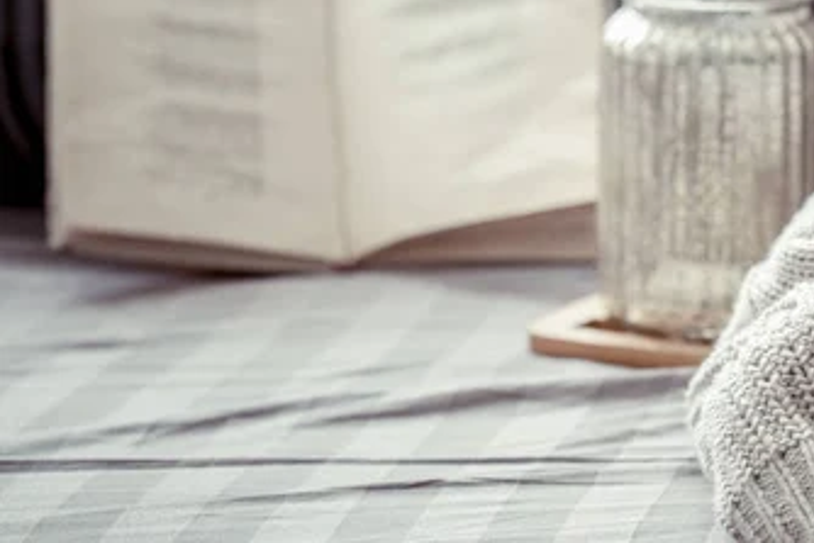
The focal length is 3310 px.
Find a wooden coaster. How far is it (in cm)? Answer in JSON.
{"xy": [608, 339], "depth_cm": 131.9}
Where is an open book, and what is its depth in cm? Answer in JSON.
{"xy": [327, 79], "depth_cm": 147.7}
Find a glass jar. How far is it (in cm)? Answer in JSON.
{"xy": [707, 130], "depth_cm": 132.6}
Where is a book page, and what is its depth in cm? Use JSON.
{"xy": [469, 54], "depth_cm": 148.4}
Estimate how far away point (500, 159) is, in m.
1.46
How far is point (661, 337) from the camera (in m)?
1.33
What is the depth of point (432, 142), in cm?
146.5
